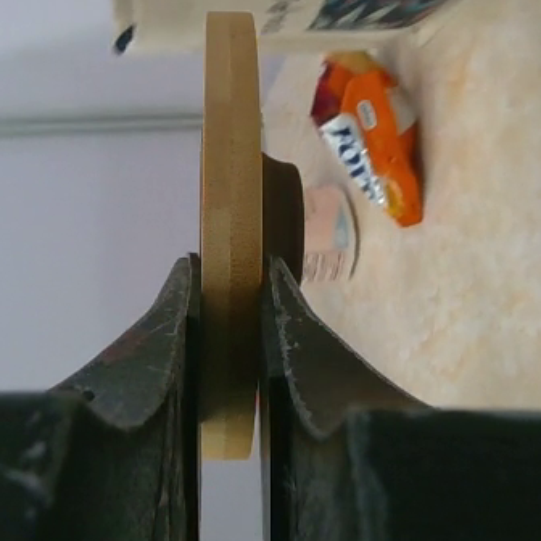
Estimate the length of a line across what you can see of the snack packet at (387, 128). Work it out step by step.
True size ≈ 7.4 cm
Edges: (341, 161), (413, 110)
Size in the image = sqrt((413 - 341)^2 + (161 - 110)^2) = 88 px
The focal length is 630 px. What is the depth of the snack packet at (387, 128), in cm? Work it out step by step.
Distance from the camera = focal length * true size / size in the image = 630 * 7.4 / 88 = 53.0 cm
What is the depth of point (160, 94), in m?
0.998
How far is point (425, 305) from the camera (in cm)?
53.5
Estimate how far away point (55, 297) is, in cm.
95.8
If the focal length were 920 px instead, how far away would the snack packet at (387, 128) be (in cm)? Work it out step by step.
Distance from the camera = focal length * true size / size in the image = 920 * 7.4 / 88 = 77.4 cm
